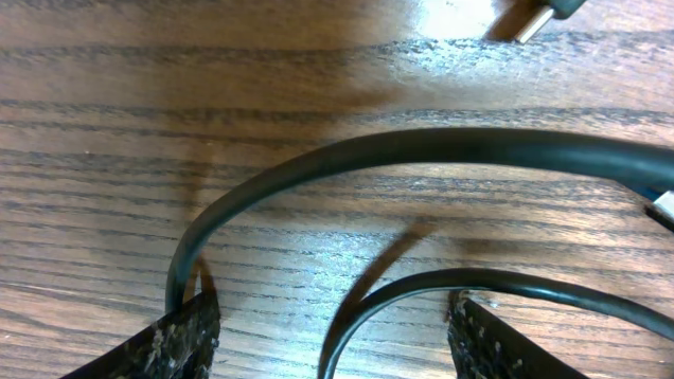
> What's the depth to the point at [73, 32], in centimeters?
It's 6.6 cm away.
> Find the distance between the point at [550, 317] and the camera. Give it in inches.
About 3.9 in from the camera.
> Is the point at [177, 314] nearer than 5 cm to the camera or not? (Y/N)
N.
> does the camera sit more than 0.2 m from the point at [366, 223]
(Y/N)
N.
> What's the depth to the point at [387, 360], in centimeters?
Looks like 10.7 cm.
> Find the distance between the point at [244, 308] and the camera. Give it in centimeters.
Roughly 9.7 cm.
